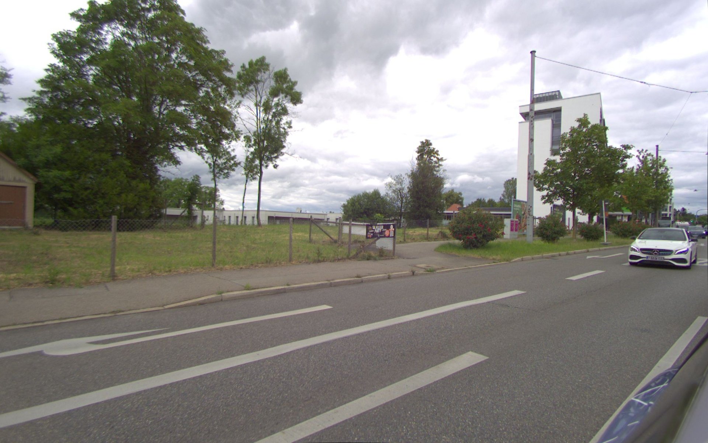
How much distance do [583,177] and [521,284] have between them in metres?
20.7

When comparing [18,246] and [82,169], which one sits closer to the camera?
[18,246]

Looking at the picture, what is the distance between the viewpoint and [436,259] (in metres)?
13.6

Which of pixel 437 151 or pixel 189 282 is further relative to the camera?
pixel 437 151

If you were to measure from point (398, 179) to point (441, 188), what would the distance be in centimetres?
718

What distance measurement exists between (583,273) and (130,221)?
2287cm

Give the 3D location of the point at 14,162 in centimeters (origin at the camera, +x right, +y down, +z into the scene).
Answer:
(-1652, -261, 1807)

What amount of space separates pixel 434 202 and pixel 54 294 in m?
55.1

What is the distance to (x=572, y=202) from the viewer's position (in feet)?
82.1

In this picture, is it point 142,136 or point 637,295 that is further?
point 142,136

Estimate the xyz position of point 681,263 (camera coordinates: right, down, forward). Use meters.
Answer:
(11.53, 1.52, 12.69)

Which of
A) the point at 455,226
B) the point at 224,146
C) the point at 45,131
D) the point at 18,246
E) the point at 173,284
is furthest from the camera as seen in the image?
the point at 224,146

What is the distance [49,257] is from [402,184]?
170ft

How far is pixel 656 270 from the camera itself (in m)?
12.0

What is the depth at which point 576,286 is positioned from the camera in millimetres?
8652

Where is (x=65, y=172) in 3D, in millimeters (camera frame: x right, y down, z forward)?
(-14549, -2226, 18783)

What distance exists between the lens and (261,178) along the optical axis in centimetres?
3220

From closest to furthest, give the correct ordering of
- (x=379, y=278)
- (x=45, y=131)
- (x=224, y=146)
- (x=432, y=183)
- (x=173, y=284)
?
(x=173, y=284)
(x=379, y=278)
(x=45, y=131)
(x=224, y=146)
(x=432, y=183)

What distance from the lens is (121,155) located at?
73.8 ft

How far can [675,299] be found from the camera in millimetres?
7234

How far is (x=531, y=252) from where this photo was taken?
15.7 meters

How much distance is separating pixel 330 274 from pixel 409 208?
4901 centimetres

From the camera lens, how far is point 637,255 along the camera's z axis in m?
13.6
